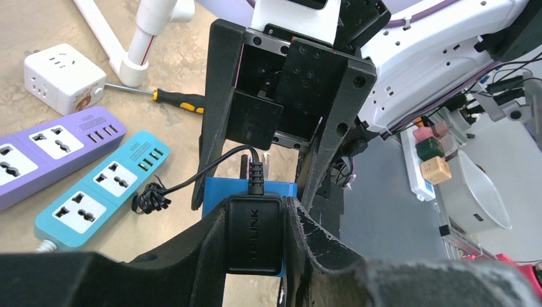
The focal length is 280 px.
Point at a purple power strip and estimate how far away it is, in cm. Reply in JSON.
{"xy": [45, 147], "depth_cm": 26.7}
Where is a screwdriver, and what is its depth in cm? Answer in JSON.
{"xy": [172, 99], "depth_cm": 43.2}
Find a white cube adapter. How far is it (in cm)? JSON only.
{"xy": [64, 77], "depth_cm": 30.4}
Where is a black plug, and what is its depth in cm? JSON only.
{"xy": [254, 233], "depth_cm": 11.7}
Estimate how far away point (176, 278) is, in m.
0.032
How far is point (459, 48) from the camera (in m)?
0.371
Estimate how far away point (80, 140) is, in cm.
29.6
